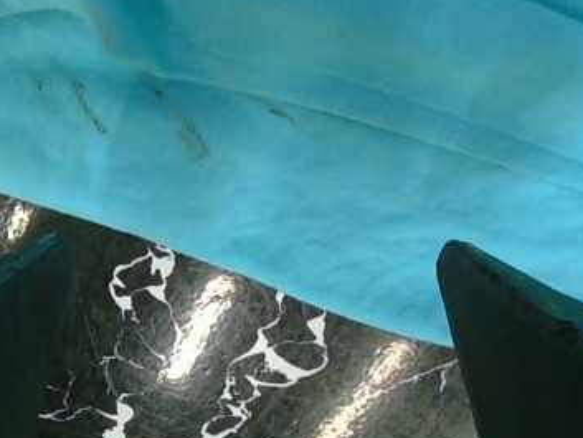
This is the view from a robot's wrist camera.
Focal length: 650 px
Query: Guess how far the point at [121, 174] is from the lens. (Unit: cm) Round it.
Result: 17
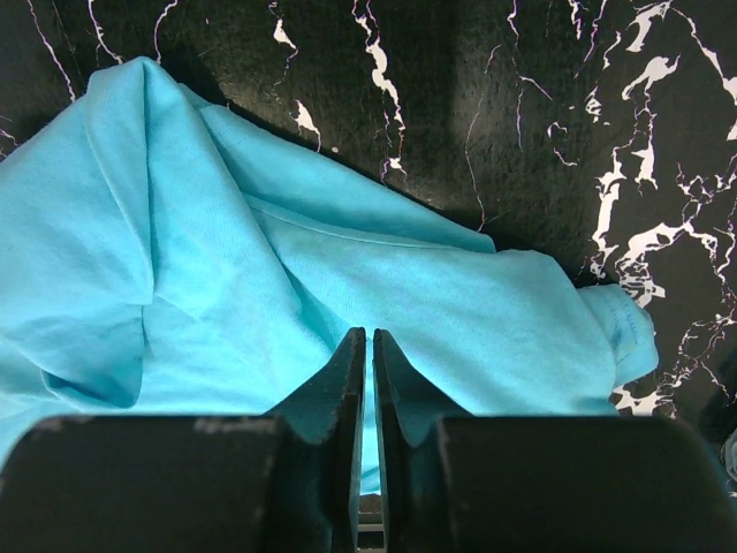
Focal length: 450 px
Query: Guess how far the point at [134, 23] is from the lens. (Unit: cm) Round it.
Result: 19
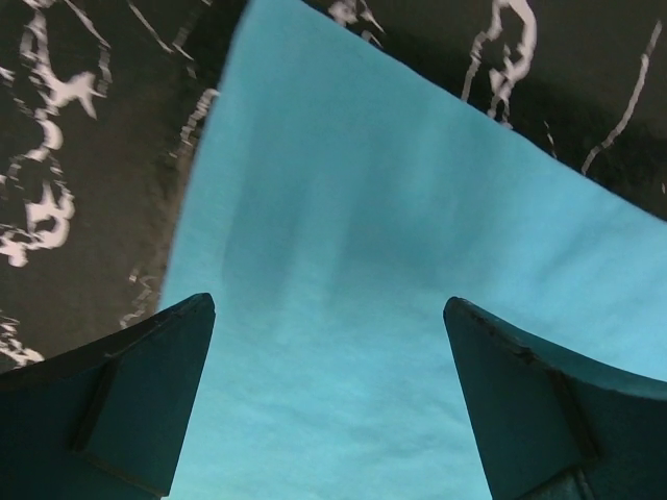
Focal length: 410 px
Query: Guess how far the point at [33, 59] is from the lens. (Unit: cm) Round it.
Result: 14
